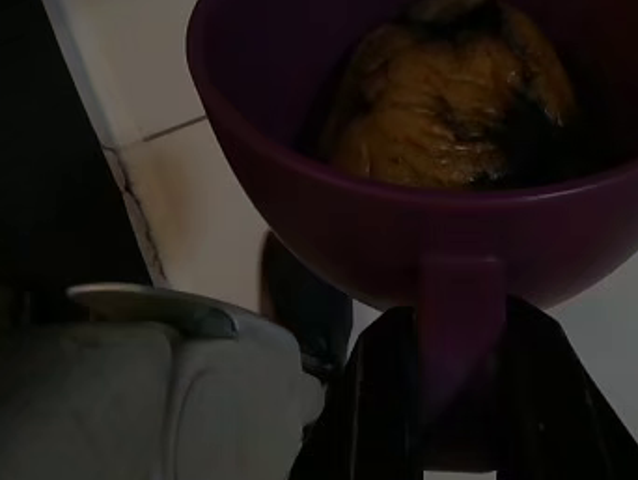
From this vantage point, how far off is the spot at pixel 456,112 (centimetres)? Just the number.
13.7
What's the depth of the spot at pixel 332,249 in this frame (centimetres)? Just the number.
10.8
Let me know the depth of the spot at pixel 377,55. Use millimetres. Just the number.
145
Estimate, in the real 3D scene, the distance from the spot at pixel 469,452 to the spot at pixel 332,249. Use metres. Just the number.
0.034
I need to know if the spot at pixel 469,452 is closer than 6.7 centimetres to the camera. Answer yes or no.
No
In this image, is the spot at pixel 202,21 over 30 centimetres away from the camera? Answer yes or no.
No
